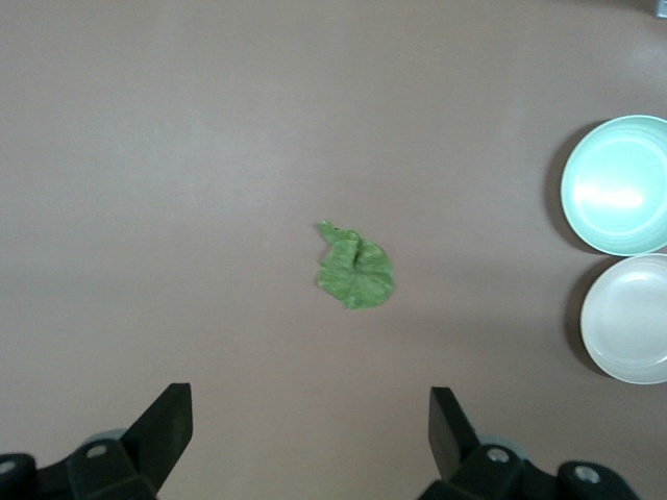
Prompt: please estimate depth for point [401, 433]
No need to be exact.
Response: The depth is 64cm.

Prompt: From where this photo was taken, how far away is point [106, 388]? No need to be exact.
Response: Estimated at 64cm.

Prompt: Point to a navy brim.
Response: No navy brim in view, so I can't say.

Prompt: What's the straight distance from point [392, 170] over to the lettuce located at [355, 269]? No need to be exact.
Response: Close to 16cm.

